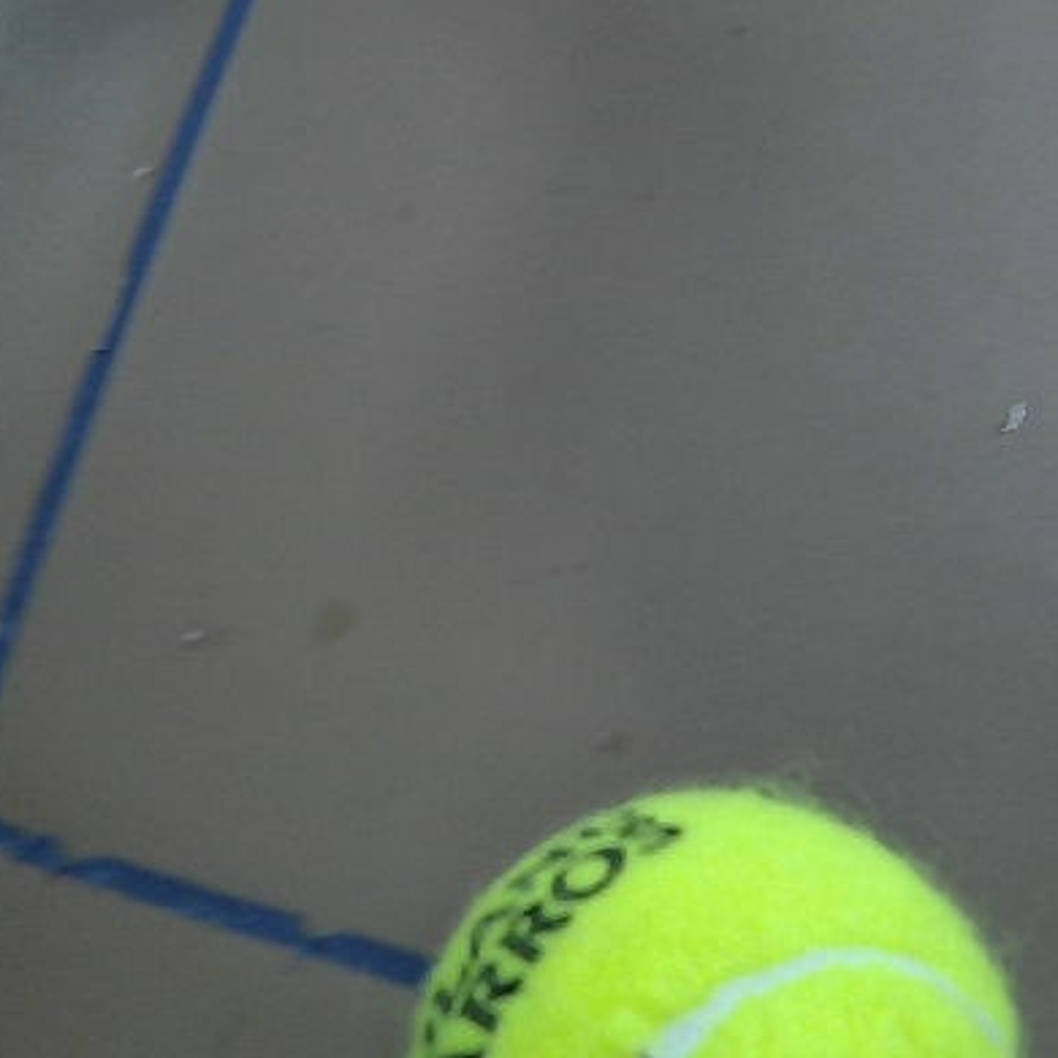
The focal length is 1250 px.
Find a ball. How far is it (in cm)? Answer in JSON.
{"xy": [712, 967], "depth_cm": 14.1}
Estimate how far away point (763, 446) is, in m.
0.385
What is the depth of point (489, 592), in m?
0.385
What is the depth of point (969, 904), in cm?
33.9
